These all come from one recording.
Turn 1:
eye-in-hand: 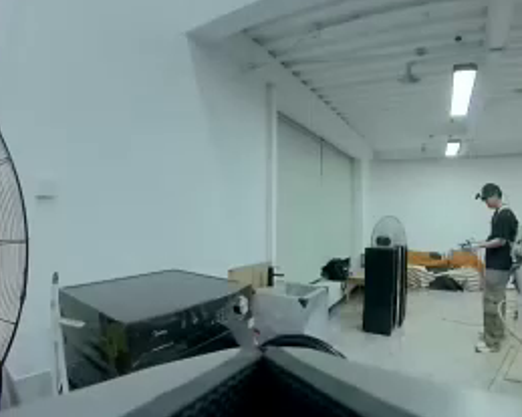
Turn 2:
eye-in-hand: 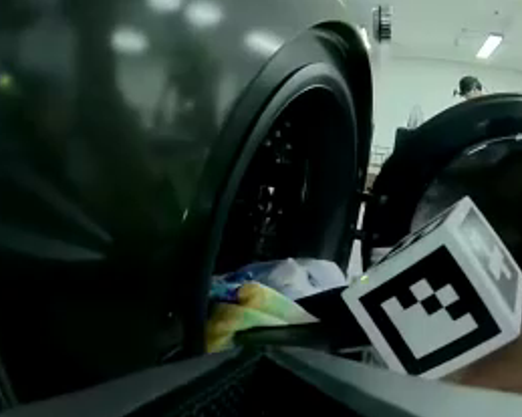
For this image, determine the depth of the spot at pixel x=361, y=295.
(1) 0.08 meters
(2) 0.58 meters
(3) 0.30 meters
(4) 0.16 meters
4
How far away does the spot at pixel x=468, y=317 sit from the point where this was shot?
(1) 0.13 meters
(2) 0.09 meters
1
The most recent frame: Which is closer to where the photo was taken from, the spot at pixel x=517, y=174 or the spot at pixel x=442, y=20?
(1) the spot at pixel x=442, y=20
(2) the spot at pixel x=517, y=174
2
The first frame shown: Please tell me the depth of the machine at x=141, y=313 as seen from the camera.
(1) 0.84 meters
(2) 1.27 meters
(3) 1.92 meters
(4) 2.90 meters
1
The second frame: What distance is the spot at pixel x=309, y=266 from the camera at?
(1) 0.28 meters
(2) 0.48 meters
2
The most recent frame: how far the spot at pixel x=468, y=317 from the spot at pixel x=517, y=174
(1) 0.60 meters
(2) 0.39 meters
2
